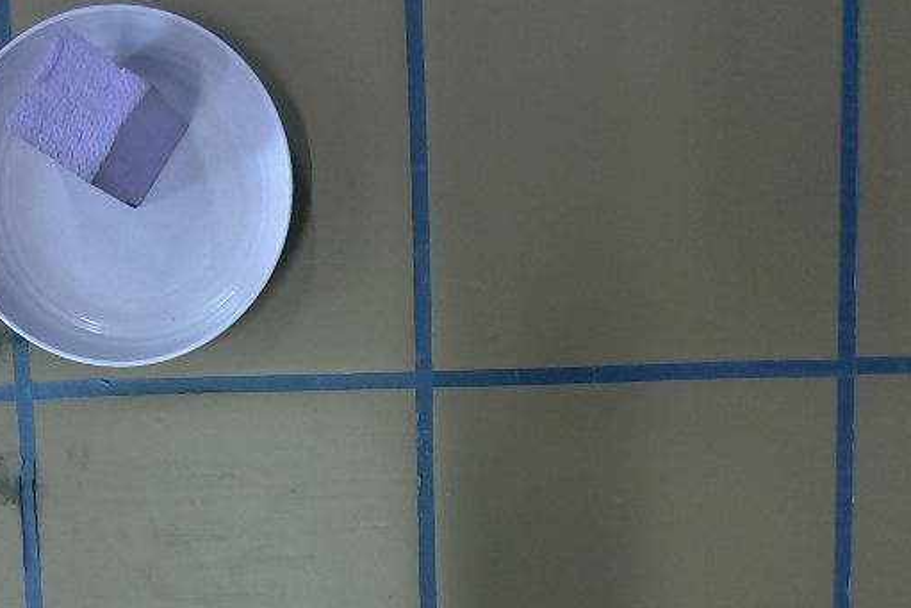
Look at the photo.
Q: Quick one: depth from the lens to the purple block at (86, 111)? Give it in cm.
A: 41.4 centimetres
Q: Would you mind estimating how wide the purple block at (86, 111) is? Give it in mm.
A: 78 millimetres
